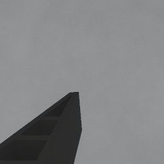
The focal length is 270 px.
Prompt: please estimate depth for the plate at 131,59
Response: 0.195 m

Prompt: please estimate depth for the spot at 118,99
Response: 0.194 m

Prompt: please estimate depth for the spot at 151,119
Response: 0.188 m

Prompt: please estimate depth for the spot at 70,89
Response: 0.201 m

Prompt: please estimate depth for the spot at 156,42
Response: 0.193 m

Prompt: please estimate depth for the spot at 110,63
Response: 0.197 m

